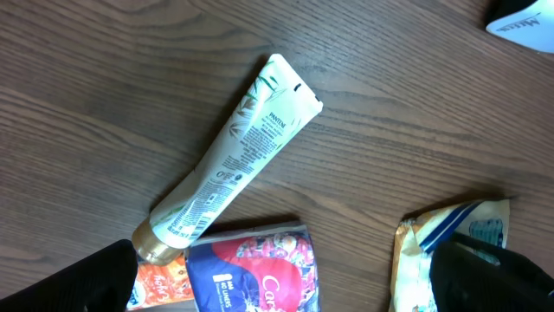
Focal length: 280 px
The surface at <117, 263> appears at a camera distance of 3 inches.
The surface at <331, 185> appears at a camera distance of 12 inches.
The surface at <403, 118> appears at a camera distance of 11 inches.
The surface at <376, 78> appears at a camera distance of 11 inches.
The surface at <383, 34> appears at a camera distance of 10 inches.
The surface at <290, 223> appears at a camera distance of 12 inches.
